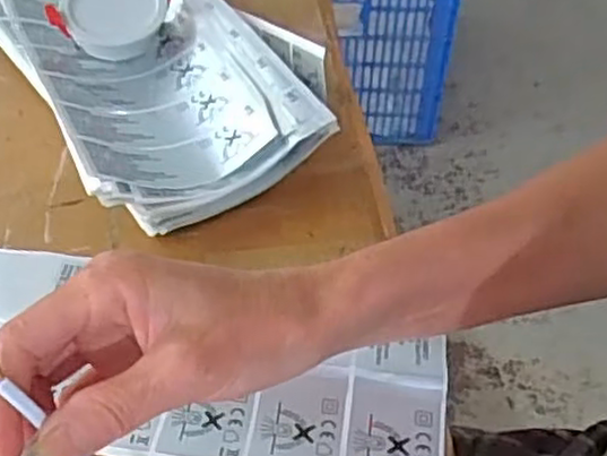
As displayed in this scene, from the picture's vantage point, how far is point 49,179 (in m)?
0.490

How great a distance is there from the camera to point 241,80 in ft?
1.622

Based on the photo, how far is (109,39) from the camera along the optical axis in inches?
20.95

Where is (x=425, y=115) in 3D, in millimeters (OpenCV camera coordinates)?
(265, -245, 1838)

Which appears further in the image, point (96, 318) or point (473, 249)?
point (473, 249)

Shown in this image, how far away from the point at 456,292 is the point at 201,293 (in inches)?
4.44

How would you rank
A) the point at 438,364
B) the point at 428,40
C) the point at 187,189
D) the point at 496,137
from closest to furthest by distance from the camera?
the point at 438,364 → the point at 187,189 → the point at 428,40 → the point at 496,137

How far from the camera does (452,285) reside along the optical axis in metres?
0.323

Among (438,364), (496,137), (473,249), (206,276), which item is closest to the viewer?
(206,276)

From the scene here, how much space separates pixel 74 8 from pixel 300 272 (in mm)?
335

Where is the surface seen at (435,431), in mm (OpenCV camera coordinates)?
(59, 91, 354)

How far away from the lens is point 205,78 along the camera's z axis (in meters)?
0.511

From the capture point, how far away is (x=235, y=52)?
518mm

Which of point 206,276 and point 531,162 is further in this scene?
point 531,162

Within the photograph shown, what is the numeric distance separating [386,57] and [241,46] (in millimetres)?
1273

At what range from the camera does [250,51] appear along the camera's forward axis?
0.515m

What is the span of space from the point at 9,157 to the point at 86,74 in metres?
0.077

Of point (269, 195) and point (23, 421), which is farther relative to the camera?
point (269, 195)

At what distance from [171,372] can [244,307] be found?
3.6cm

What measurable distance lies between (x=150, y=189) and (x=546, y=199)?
205 millimetres

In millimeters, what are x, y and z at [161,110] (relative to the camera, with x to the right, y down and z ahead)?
(-92, -75, 504)

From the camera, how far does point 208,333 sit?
0.850 feet

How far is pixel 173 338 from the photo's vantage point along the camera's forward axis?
0.256 meters
